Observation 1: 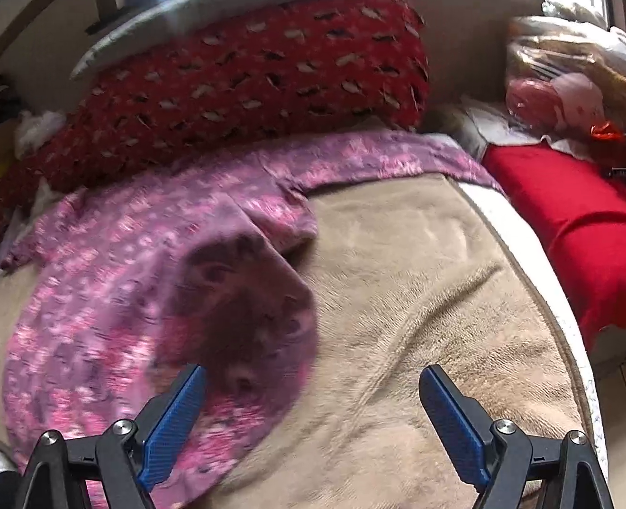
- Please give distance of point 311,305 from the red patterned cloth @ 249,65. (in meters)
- 0.499 m
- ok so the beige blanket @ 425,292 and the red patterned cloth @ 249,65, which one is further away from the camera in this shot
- the red patterned cloth
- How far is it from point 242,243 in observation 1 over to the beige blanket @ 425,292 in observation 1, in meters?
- 0.141 m
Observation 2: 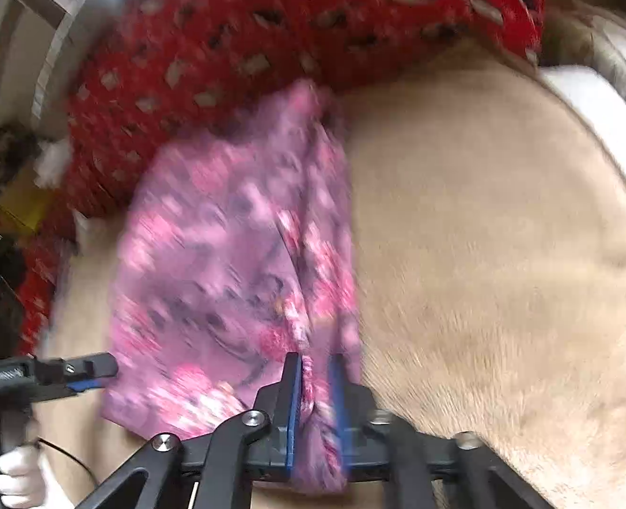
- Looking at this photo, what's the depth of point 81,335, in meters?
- 0.326 m
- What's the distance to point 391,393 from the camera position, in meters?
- 0.109 m
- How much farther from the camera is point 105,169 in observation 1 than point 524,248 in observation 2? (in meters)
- 0.472 m
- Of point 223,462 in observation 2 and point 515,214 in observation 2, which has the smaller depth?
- point 223,462 in observation 2
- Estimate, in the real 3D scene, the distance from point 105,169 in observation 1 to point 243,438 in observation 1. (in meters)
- 0.722 m
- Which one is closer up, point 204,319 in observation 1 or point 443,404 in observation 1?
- point 443,404 in observation 1
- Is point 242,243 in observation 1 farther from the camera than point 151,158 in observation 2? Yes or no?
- no
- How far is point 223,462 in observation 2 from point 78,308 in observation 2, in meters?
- 0.521 m
